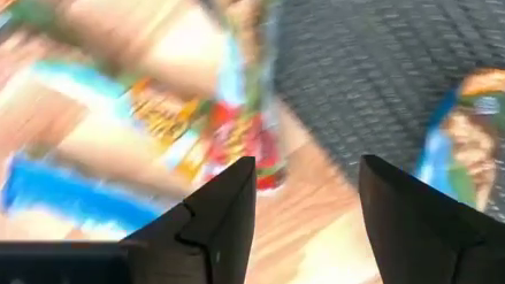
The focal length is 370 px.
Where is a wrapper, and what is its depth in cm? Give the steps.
Position in the image: (456, 168)
Edge pixels: (432, 122), (498, 141)
Size in pixels = sqrt((498 - 432)^2 + (141 - 122)^2) = 69 px
Real size ≈ 2.9 cm
Distance from the camera = focal length * real size / size in pixels = 370 * 2.9 / 69 = 15.6 cm
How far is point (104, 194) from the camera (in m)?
0.226
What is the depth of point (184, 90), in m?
0.193
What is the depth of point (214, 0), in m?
0.183
